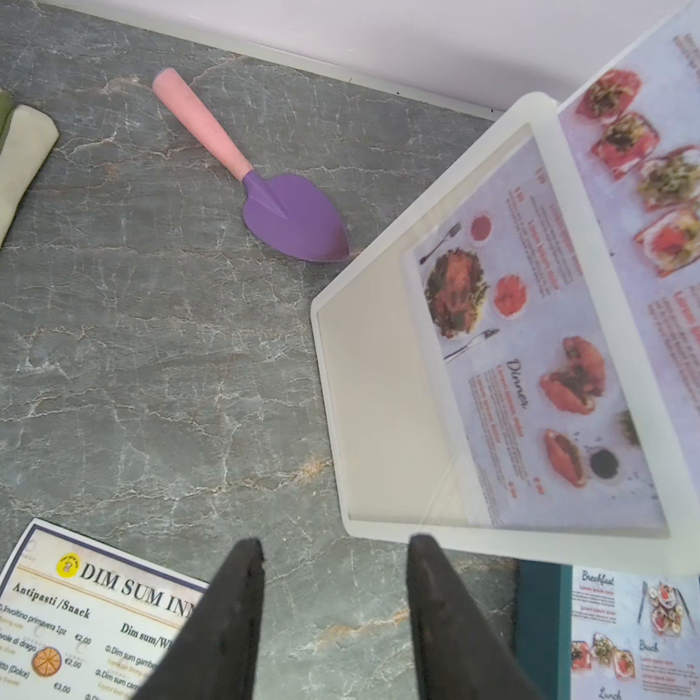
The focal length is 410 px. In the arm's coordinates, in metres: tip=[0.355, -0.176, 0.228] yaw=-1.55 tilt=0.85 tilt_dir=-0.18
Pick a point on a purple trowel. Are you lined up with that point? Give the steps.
Purple trowel: at (291, 214)
Going straight down, the gripper lands at: (261, 517)
Offset right in the image ≈ 0.014 m
Offset up in the image ≈ 0.230 m
Image right, in the arm's axes = (cos(yaw), sin(yaw)) = (cos(-1.55), sin(-1.55)) = (0.021, -1.000)
Image up, in the arm's axes = (-sin(yaw), cos(yaw)) = (1.000, 0.021)
Move = offset right · image right + offset up · image up = 0.014 · (0.021, -1.000) + 0.230 · (1.000, 0.021) = (0.230, -0.009) m
Goal = tip + move = (0.355, -0.176) + (0.230, -0.009) = (0.585, -0.185) m
Length of the move = √(0.230² + (-0.009)²) = 0.230 m
Lined up (within 0.02 m)? 0.230 ≥ 0.02, so no
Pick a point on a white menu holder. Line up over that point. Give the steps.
White menu holder: at (408, 485)
Going straight down, the gripper lands at: (261, 517)
Offset right in the image ≈ 0.076 m
Offset up in the image ≈ 0.018 m
Image right, in the arm's axes = (cos(yaw), sin(yaw)) = (cos(-1.55), sin(-1.55)) = (0.021, -1.000)
Image up, in the arm's axes = (-sin(yaw), cos(yaw)) = (1.000, 0.021)
Move = offset right · image right + offset up · image up = 0.076 · (0.021, -1.000) + 0.018 · (1.000, 0.021) = (0.020, -0.076) m
Goal = tip + move = (0.355, -0.176) + (0.020, -0.076) = (0.375, -0.252) m
Length of the move = √(0.020² + (-0.076)²) = 0.079 m
Lined up before moving (within 0.02 m)? 0.079 ≥ 0.02, so no
